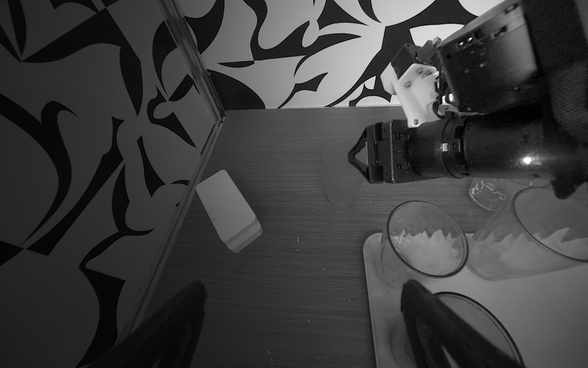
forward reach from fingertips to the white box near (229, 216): 0.235m
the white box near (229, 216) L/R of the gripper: left
